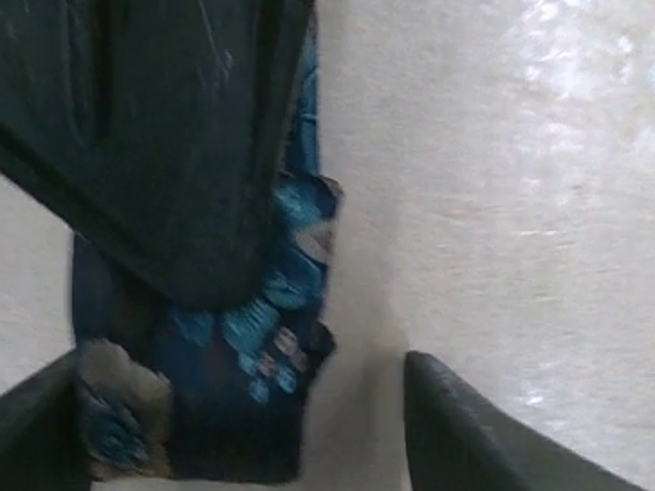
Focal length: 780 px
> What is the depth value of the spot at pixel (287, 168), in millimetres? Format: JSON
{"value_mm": 117}
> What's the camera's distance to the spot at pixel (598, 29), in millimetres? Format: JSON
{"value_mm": 153}
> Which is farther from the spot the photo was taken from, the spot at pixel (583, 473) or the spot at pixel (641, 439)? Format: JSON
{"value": "spot at pixel (641, 439)"}
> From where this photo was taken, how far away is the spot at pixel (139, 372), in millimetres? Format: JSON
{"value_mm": 118}
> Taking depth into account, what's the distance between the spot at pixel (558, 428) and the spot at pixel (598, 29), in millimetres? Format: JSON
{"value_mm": 80}
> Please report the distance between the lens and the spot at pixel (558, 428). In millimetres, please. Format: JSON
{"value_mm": 161}
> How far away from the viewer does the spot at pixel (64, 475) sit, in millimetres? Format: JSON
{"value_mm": 120}
